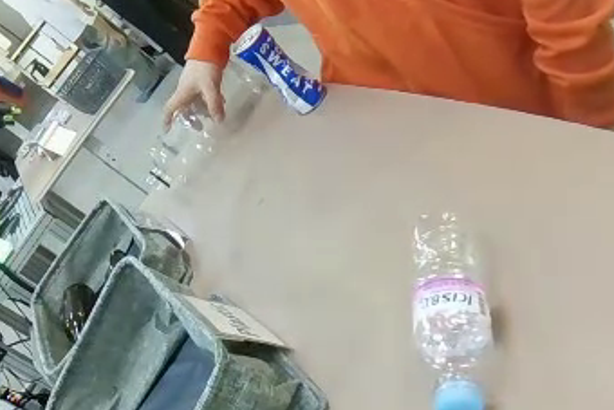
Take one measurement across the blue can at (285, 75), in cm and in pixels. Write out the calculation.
Actual span: about 13.5 cm
Opposite edges: (243, 34), (317, 106)
Span in the image = sqrt((317 - 243)^2 + (106 - 34)^2) = 103 px
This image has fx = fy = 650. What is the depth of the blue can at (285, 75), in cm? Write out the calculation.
Distance from the camera = focal length * actual span / span in the image = 650 * 13.5 / 103 = 85.2 cm
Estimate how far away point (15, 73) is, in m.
5.188
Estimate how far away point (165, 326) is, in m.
0.755
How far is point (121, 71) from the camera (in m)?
2.629
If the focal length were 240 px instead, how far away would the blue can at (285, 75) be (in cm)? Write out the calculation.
Distance from the camera = focal length * actual span / span in the image = 240 * 13.5 / 103 = 31.5 cm
